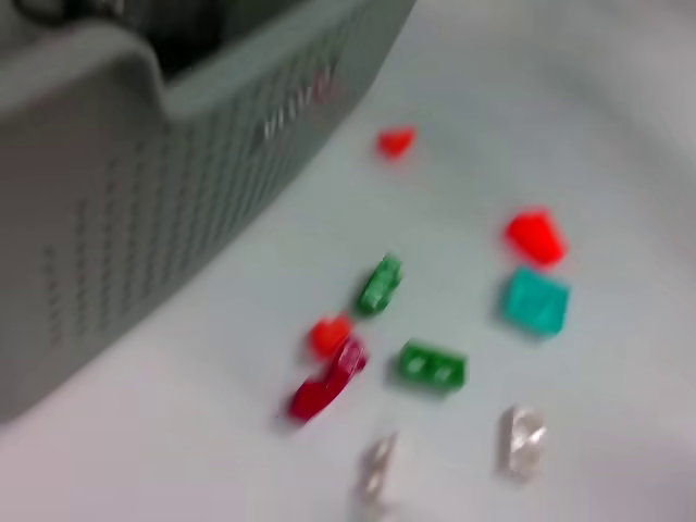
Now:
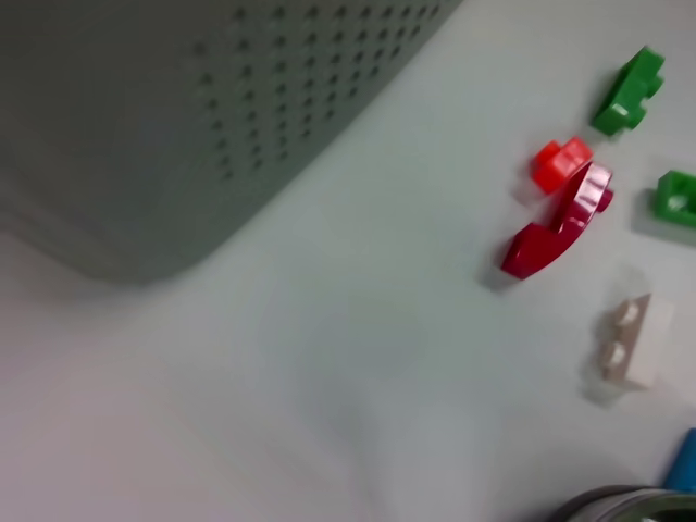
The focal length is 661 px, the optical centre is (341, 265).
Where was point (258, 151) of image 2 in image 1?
[85, 321]
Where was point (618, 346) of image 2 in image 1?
[375, 475]
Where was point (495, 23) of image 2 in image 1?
[283, 230]
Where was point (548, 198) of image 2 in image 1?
[325, 359]
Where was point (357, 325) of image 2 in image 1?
[164, 469]
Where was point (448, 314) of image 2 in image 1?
[243, 457]
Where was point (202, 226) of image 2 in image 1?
[31, 382]
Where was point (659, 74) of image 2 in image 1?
[400, 272]
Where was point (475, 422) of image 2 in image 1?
out of view
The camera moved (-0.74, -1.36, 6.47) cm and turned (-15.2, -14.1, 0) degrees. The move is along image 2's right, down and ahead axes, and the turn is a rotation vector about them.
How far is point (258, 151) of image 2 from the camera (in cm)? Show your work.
In image 1: (85, 321)
Lens distortion: small
With the camera's turn undone = (85, 321) rotated by (15.2, 14.1, 0) degrees = (258, 145)
Disparity in y = 145 - 151 = -6 px, too small to triangulate
Depth: about 18.3 cm
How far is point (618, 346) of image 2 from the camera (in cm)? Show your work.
In image 1: (375, 475)
Lens distortion: small
With the camera's turn undone = (375, 475) rotated by (15.2, 14.1, 0) degrees = (539, 297)
Disparity in x = 539 - 618 = -79 px
Pixels from centre = 539 - 341 = 198 px
Depth = (focal length * move right - pixels from centre * move ahead) / disparity = (661 * (-0.74) - 198 * 6.47) / (-79) = (-489.14 - 1281.06) / (-79) = -1770.2 / (-79) = 22.4 cm
